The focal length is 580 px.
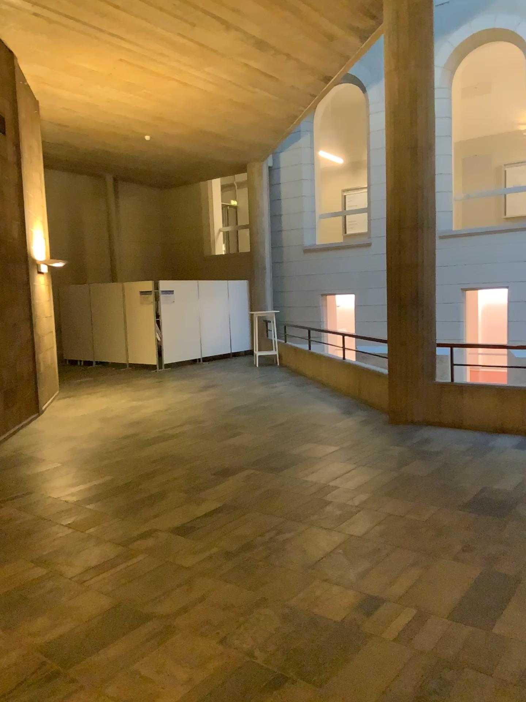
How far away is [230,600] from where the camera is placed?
2.93 metres

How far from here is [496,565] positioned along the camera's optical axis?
3209 millimetres

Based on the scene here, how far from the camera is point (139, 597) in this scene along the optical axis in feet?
9.78

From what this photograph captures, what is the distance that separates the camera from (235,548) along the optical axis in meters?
3.53

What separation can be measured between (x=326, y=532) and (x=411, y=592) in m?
0.86

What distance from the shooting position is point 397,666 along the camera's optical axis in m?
2.39

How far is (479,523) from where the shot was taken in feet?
12.4

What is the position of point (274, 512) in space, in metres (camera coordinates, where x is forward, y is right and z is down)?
(4.08, 0.08, 1.19)

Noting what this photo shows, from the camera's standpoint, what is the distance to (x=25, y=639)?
2.65 m

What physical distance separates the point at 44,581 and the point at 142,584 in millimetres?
558

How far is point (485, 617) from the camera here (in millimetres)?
2713

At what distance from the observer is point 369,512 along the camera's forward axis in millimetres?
4023

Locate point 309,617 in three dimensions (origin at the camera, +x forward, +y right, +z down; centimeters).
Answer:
(276, 23, 130)

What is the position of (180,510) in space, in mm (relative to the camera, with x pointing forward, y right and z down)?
(4164, -580, 1192)
